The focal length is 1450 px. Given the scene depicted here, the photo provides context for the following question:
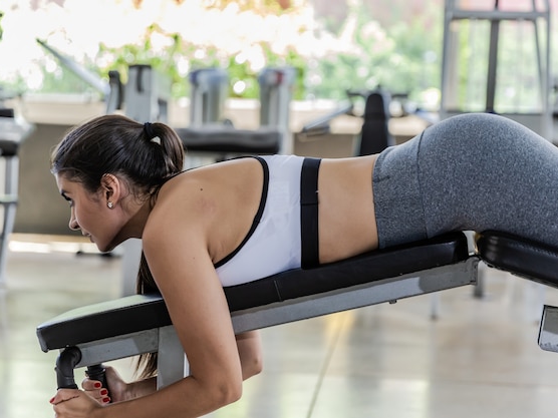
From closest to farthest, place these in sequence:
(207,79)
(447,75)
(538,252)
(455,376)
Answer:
1. (538,252)
2. (455,376)
3. (447,75)
4. (207,79)

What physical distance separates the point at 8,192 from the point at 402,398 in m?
3.10

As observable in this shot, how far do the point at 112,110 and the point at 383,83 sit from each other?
3.32 meters

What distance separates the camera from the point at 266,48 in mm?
8999

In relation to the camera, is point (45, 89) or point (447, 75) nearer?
point (447, 75)

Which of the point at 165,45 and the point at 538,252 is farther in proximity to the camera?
the point at 165,45

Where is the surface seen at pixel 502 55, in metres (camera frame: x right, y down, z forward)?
(1.39, -0.95, 9.01)

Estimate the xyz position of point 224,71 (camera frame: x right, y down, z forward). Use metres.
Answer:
(-0.30, -0.76, 8.03)

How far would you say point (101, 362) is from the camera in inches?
88.6

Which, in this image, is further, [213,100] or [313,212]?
[213,100]

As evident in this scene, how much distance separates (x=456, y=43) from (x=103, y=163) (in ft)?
24.0

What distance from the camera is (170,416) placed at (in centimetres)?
209

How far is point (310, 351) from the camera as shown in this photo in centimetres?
454

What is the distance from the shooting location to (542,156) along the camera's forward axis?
2154 millimetres

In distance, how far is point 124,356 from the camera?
2.21m

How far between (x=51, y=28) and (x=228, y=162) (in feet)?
20.5

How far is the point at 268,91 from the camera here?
734cm

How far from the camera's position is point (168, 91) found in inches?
254

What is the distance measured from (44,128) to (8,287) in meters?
3.27

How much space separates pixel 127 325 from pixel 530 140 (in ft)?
2.19

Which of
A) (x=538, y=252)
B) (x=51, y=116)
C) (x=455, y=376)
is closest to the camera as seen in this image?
(x=538, y=252)

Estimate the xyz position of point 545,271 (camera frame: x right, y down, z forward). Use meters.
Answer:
(0.38, 0.09, 2.09)

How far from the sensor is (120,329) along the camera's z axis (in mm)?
2193
